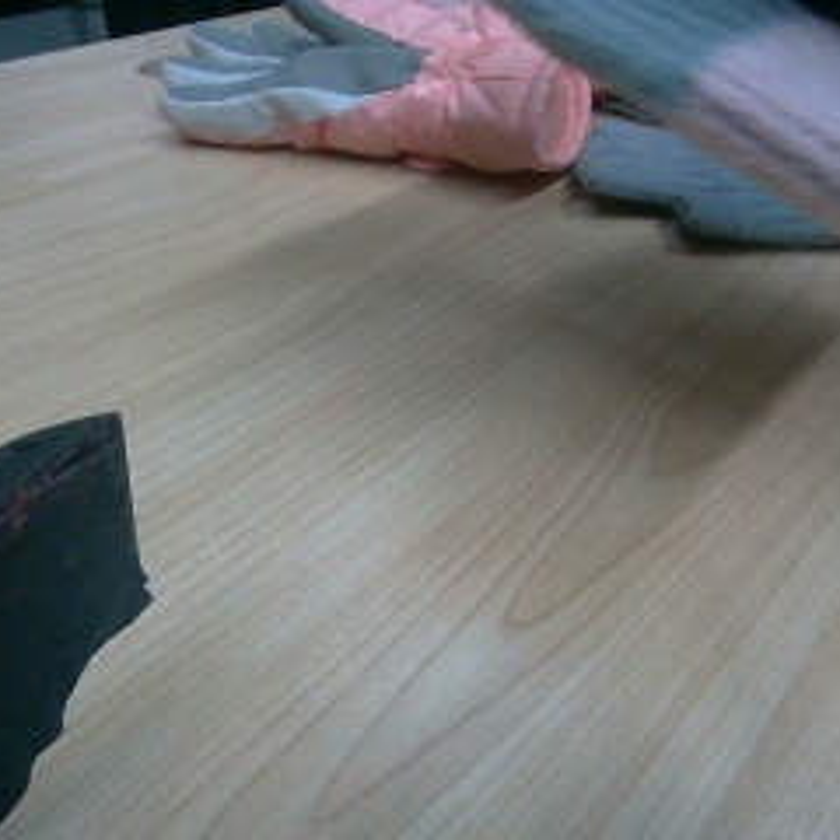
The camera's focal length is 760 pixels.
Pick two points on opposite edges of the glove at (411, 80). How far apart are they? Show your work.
True size ~ 20.0 cm
Opposite edges: (177, 58), (588, 98)
Size in pixels = sqrt((588 - 177)**2 + (98 - 58)**2) = 413 px
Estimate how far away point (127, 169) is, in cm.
32.9
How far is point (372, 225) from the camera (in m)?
0.29
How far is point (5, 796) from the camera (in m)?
0.07
